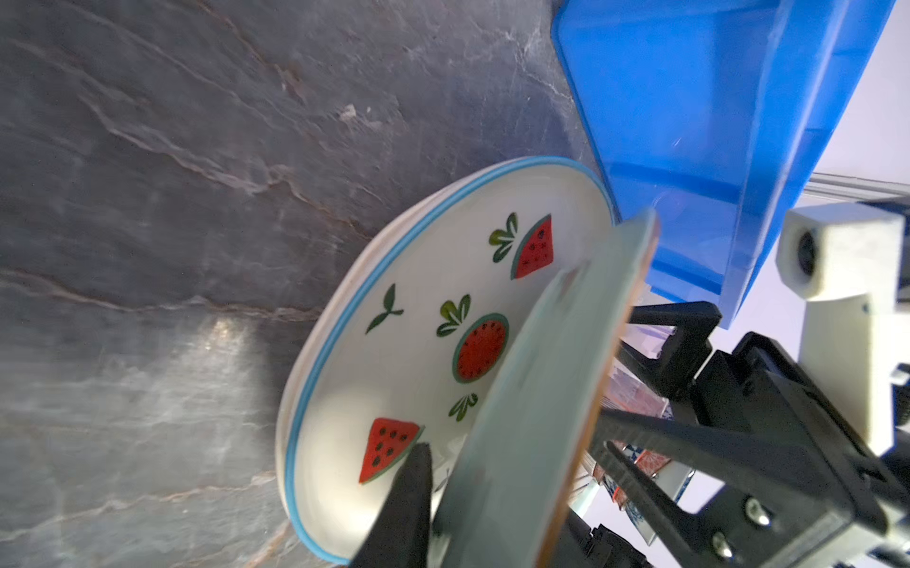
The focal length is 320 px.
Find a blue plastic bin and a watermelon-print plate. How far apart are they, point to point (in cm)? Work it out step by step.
Blue plastic bin: pixel (712, 89), depth ~ 12.6 cm
Watermelon-print plate: pixel (424, 314), depth ~ 13.4 cm
Offset in the image plane ~ 14.2 cm
Depth offset = 13.4 - 12.6 = 0.8 cm
Straight-line distance = sqrt(offset in the image plane**2 + depth offset**2) = sqrt(14.2**2 + 0.8**2) = 14.2 cm
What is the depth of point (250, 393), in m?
0.117
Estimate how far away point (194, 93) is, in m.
0.079
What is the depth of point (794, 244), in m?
0.143
